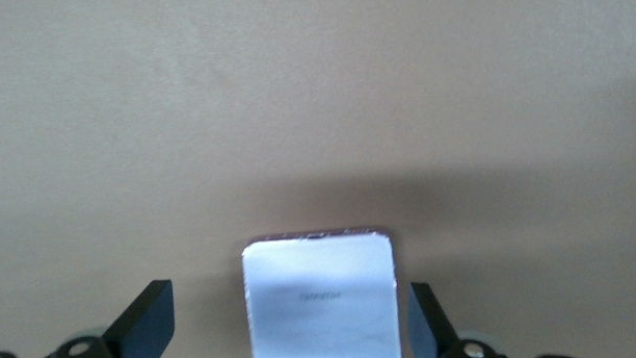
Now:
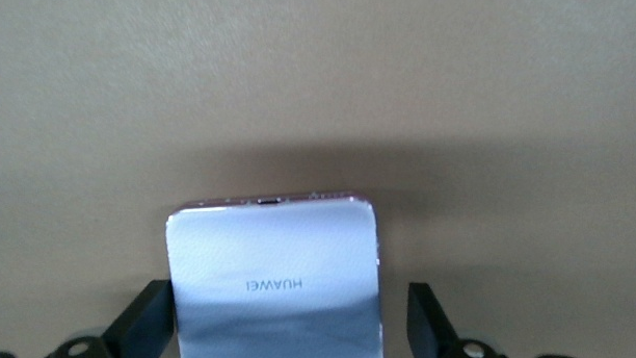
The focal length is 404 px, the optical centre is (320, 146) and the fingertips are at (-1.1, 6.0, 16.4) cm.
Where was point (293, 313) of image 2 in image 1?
[333, 317]
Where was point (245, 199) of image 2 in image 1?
[298, 234]
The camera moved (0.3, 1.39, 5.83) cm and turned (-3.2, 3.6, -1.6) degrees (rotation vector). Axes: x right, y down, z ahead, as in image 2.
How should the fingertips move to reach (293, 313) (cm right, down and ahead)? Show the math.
In image 1: (333, 317)
Lens distortion: small
Without the rotation = (333, 317) rotated by (3.2, -3.6, 1.6) degrees = (303, 291)
Disparity in y = 291 - 313 = -22 px
Pixels from centre = 291 - 146 = 145 px
Depth = (focal length * move down - pixels from centre * move ahead) / disparity = (404 * 1.39 - 145 * 5.83) / (-22) = (561.56 - 845.35) / (-22) = -283.79 / (-22) = 12.9 cm
Right of the camera = (x - centre x) * depth / focal length = (293 - 320) * 12.9 / 404 = -0.9 cm
Down from the camera = (y - centre y) * depth / focal length = (313 - 146) * 12.9 / 404 = 5.3 cm
Offset = (right, down, depth) - fingertips = (-0.9, 5.3, 12.9) - (-1.1, 6.0, 16.4) = (0.2, -0.7, -3.5) cm
Between the fingers? maybe
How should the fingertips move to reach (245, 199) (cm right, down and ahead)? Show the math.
In image 1: (298, 234)
Lens distortion: small
Without the rotation = (298, 234) rotated by (3.2, -3.6, 1.6) degrees = (271, 210)
Disparity in x = 271 - 245 = 26 px
Pixels from centre = 271 - 320 = -49 px
Depth = (focal length * move right - pixels from centre * move ahead) / disparity = (404 * 0.3 - (-49) * 5.83) / 26 = (121.2 - (-285.67)) / 26 = 406.87 / 26 = 15.6 cm
Right of the camera = (x - centre x) * depth / focal length = (245 - 320) * 15.6 / 404 = -2.9 cm
Down from the camera = (y - centre y) * depth / focal length = (199 - 146) * 15.6 / 404 = 2.0 cm
Offset = (right, down, depth) - fingertips = (-2.9, 2.0, 15.6) - (-1.1, 6.0, 16.4) = (-1.8, -4.0, -0.8) cm
Between the fingers? no
